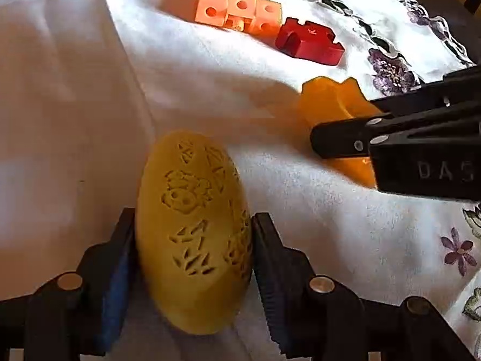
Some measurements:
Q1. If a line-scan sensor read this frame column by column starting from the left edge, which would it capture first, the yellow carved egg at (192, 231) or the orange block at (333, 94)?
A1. the yellow carved egg

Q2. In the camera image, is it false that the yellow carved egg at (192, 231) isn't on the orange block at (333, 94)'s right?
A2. no

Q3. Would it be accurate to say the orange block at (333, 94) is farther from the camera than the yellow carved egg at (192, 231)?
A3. yes

